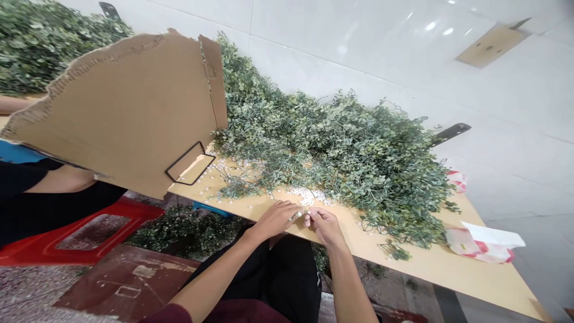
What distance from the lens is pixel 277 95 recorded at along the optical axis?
0.581 meters

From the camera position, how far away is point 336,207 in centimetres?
47.3

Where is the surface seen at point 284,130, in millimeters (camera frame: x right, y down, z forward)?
(14, -170, 575)

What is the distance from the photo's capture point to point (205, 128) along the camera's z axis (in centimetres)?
44.7

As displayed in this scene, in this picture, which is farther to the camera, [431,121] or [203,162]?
[431,121]

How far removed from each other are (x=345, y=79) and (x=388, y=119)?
0.251 m

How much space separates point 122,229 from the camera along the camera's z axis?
30.20 inches

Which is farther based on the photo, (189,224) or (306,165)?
(189,224)

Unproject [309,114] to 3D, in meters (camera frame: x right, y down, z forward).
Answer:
(0.117, -0.253, 0.571)

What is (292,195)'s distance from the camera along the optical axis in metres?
0.455

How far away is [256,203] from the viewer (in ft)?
1.366

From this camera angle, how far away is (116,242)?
0.757 m

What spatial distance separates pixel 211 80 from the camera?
1.122ft

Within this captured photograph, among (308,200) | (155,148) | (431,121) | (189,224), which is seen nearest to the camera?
(155,148)

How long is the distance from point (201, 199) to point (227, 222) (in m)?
0.750

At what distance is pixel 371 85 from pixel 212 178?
70.6cm

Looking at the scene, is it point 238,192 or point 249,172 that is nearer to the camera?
point 238,192

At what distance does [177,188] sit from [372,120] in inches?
26.59

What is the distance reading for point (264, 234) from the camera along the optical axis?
0.331m

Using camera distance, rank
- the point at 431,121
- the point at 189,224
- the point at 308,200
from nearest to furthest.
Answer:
the point at 308,200 → the point at 431,121 → the point at 189,224

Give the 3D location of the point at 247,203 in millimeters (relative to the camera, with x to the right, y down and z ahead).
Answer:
(-95, 159, 408)

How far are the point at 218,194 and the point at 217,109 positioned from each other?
32.8cm

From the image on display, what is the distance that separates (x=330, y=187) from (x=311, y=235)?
204 millimetres
